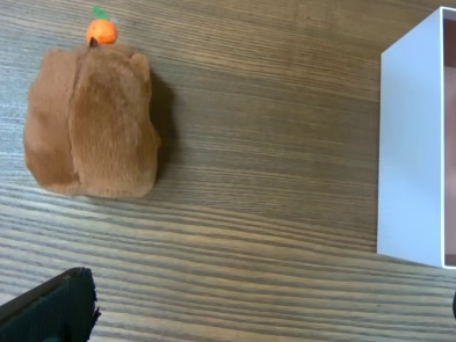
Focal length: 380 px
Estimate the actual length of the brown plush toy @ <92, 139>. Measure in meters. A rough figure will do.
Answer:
0.10
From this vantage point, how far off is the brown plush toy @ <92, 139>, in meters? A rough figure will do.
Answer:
0.22
